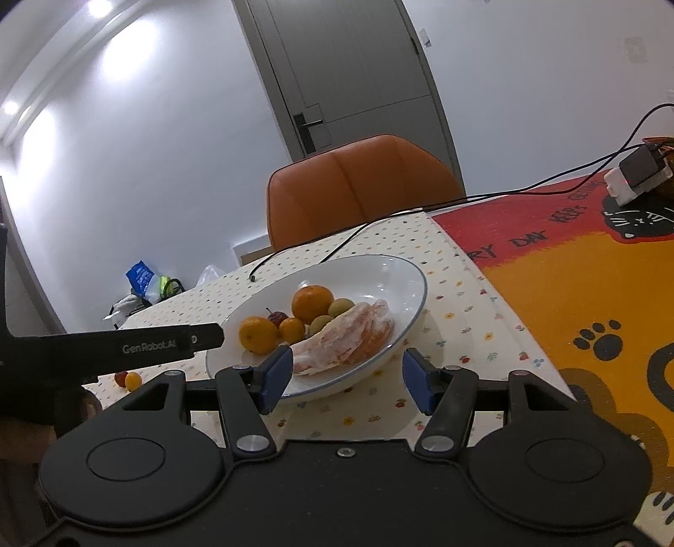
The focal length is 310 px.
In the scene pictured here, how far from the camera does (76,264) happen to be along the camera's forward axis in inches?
71.91

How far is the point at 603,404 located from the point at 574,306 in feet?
0.339

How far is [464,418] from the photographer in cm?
6.6

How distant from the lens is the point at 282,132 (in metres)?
1.566

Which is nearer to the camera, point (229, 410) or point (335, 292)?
point (229, 410)

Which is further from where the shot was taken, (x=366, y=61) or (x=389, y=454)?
(x=366, y=61)

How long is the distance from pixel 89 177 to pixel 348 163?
6.683 feet

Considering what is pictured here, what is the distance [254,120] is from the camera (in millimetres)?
1536

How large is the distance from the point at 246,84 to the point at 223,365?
172.0cm

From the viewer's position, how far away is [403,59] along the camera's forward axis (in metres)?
1.404

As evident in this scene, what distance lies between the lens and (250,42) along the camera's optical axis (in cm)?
133.3

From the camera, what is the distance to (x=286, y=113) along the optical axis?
5.003ft

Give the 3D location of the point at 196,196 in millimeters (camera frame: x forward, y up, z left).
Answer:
(1692, 495, 899)

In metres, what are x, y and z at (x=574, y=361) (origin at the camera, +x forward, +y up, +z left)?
(0.167, -0.056, -0.155)

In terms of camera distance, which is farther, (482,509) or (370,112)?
(370,112)

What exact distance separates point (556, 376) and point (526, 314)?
0.079 m

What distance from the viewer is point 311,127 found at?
156.2 cm

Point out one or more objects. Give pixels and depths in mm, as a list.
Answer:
- large orange (258, 335): 274 mm
- white plate (405, 278): 287 mm
